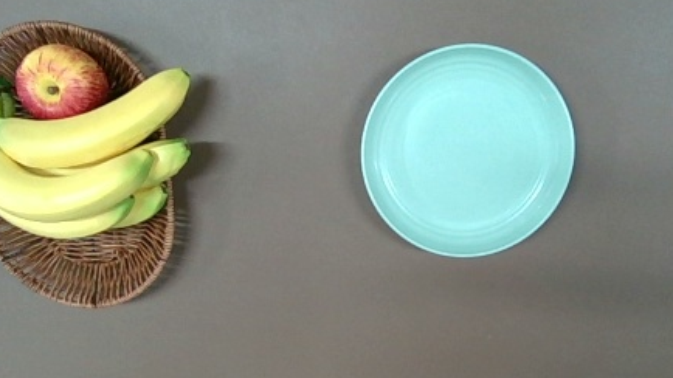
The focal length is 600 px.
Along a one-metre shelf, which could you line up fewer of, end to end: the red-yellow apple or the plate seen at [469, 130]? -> the plate
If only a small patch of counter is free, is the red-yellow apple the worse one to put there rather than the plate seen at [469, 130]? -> no
